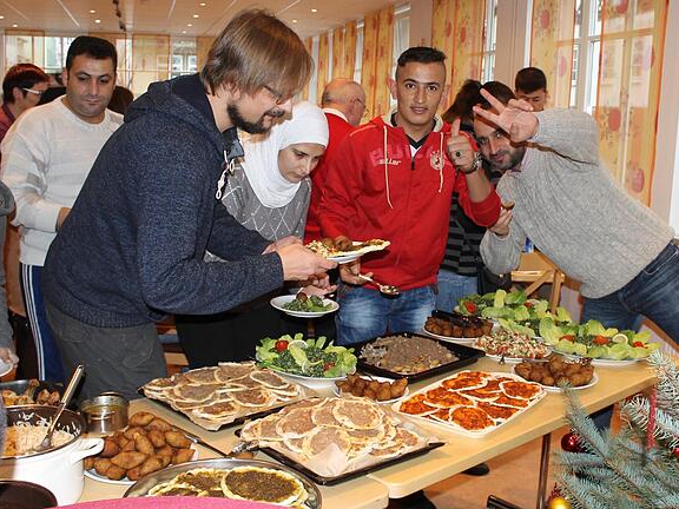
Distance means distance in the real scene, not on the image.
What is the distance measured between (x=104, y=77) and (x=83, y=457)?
6.28 feet

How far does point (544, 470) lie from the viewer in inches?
113

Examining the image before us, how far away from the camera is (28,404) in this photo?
164cm

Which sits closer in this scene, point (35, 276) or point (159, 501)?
point (159, 501)

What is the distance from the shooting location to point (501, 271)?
3.03 meters

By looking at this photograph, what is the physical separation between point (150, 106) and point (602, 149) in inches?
154

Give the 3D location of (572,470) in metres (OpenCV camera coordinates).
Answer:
(0.45, 0.42, 1.58)

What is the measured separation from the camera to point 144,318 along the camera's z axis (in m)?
2.04

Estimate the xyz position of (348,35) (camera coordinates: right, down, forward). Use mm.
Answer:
(134, -3316, 12288)

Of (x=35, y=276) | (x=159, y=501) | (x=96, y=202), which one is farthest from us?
(x=35, y=276)

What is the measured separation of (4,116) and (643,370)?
370cm

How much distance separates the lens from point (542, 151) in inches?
110

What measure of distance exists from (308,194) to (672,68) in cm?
261

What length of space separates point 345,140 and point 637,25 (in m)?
2.60

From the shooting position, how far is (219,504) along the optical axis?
60cm

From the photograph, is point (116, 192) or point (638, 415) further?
point (116, 192)

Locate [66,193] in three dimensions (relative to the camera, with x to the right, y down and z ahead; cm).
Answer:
(-99, -22, 295)

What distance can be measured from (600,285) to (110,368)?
1639mm

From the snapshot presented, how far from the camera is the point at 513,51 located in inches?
273

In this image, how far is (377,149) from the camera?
9.95 ft

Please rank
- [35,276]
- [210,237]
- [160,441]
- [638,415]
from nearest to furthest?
[638,415] < [160,441] < [210,237] < [35,276]

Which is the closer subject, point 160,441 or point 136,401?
point 160,441

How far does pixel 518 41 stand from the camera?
6860 millimetres
